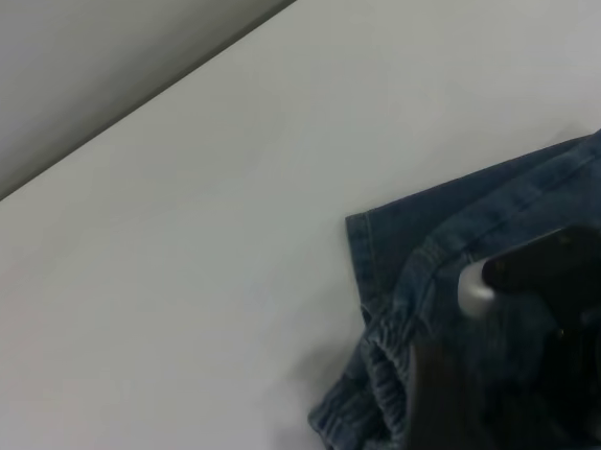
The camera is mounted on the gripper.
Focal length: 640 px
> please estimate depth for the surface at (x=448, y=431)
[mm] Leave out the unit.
90
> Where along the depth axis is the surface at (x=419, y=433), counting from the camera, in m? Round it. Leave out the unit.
0.09
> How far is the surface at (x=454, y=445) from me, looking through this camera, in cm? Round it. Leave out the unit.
9
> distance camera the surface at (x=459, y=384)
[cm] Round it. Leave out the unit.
11
